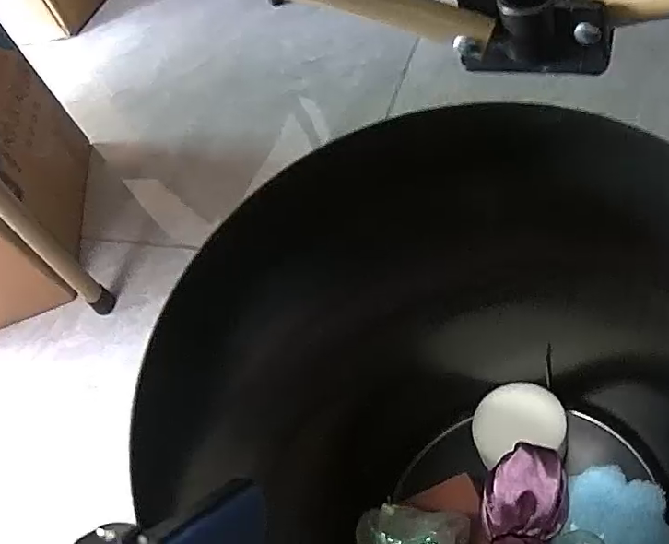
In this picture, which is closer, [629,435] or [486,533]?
[486,533]

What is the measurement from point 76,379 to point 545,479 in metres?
0.434

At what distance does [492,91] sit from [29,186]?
0.450 m

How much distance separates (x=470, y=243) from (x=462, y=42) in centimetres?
11.2

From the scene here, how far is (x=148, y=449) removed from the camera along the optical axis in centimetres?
21.5

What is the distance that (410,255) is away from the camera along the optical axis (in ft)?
0.987

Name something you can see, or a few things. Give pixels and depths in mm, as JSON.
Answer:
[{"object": "blue plush toy", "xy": [614, 528], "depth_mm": 361}, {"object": "black bin", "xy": [397, 252], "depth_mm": 296}]

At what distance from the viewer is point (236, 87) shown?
0.735 m

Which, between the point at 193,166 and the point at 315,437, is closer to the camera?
the point at 315,437

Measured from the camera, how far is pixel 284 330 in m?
0.284

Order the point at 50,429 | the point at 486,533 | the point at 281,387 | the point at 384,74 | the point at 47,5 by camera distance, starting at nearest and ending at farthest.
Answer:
the point at 281,387 < the point at 486,533 < the point at 50,429 < the point at 384,74 < the point at 47,5

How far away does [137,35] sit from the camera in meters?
0.871

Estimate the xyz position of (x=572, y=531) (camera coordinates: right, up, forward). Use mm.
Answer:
(136, -153, 365)

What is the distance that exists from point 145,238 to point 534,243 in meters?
0.457

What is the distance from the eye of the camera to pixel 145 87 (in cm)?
79.6

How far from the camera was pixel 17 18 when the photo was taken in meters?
0.923

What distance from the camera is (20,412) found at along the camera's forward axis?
602 mm

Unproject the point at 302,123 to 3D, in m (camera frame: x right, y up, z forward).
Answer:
(-0.035, 0.146, 0.671)
